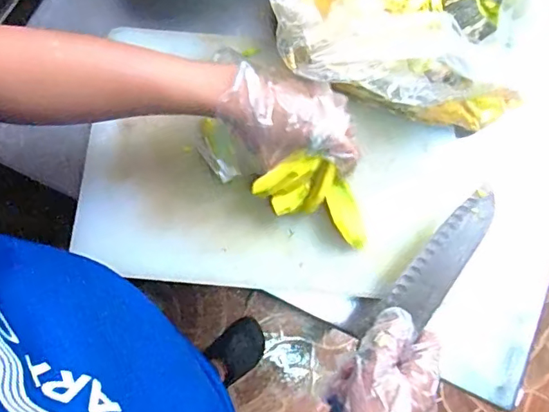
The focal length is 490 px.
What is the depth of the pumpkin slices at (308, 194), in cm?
43.9
